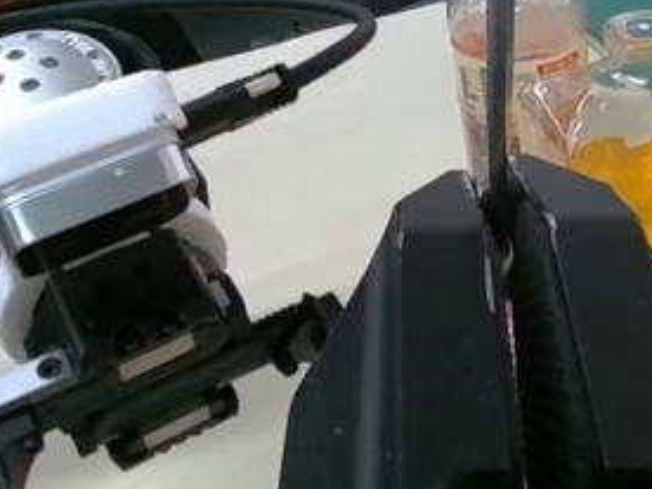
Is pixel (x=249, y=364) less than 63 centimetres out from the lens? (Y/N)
Y

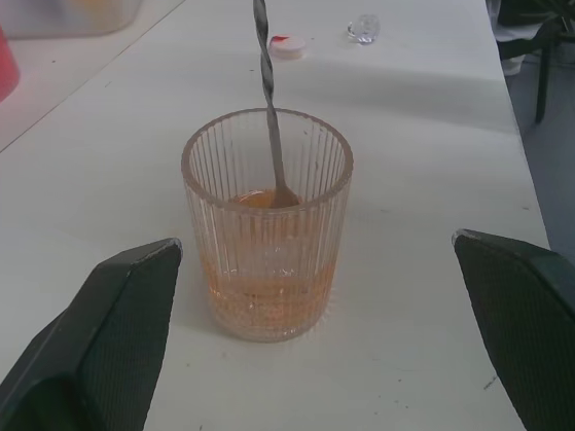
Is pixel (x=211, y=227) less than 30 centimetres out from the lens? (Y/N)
Y

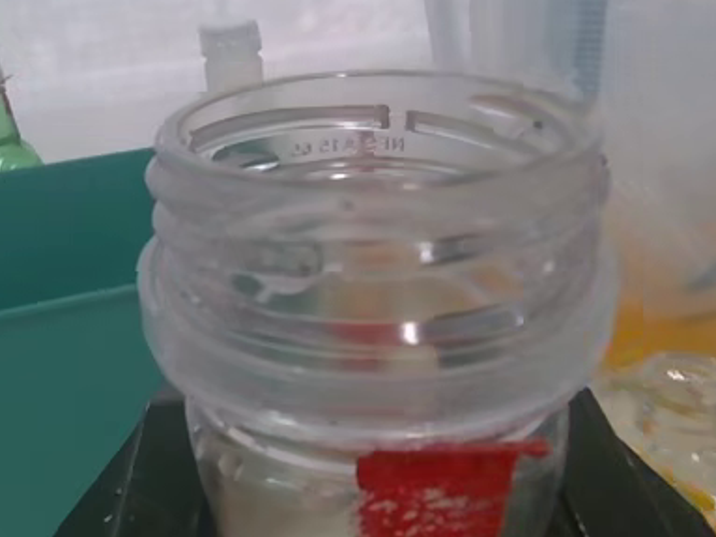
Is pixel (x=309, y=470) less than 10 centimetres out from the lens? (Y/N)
Y

